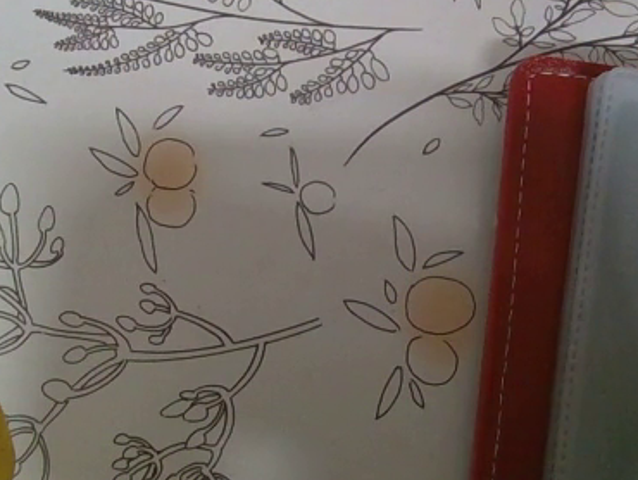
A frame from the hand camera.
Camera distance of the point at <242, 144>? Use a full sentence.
The point at <242, 144> sits 13.0 cm from the camera.
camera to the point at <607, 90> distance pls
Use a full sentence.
Seen from the camera, the point at <607, 90> lies at a depth of 11.3 cm.
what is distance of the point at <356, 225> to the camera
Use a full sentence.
Relative to the camera, the point at <356, 225> sits at a depth of 12.8 cm.
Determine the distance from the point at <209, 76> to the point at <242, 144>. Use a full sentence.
Going straight from the point at <209, 76> to the point at <242, 144> covers 1.5 cm.
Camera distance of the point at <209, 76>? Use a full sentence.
From where the picture was taken, the point at <209, 76> is about 13.0 cm away.
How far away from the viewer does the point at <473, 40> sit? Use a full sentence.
The distance from the camera to the point at <473, 40> is 12.7 cm.
